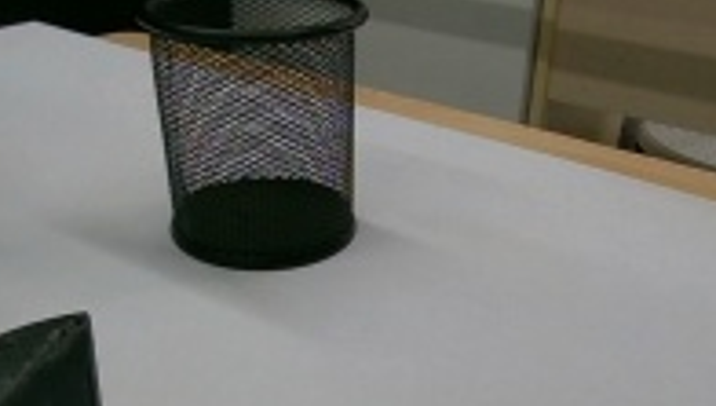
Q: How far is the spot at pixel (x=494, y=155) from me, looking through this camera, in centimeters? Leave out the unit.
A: 45.8
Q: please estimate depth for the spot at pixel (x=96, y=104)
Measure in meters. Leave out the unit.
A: 0.519
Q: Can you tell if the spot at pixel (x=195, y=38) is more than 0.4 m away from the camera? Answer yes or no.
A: no
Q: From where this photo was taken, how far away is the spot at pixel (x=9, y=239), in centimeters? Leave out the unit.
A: 35.1
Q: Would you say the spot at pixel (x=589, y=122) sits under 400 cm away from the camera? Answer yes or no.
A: yes
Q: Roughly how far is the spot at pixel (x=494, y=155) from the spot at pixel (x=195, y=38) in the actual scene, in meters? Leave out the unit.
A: 0.217
